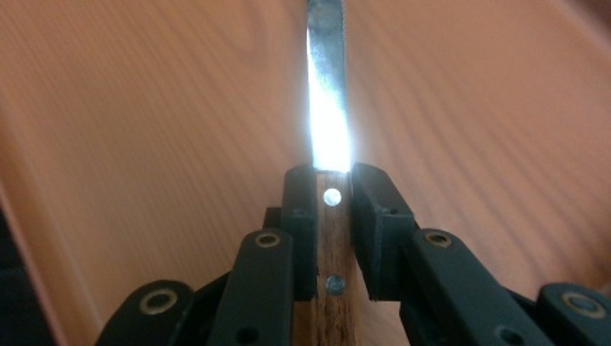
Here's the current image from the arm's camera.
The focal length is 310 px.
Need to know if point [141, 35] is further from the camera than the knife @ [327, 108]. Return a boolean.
true
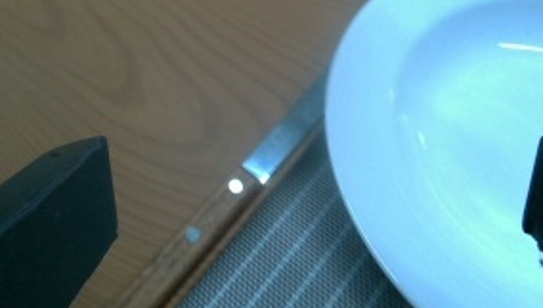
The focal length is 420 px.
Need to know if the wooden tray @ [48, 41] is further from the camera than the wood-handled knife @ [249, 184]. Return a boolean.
true
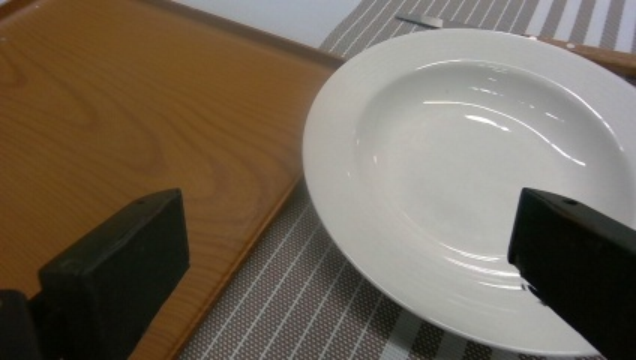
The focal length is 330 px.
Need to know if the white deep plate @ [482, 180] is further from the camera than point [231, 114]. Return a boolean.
false
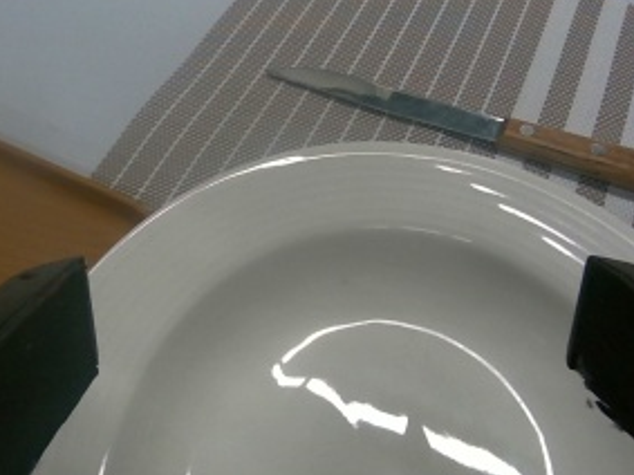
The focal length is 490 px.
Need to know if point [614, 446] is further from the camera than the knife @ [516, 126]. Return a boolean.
false
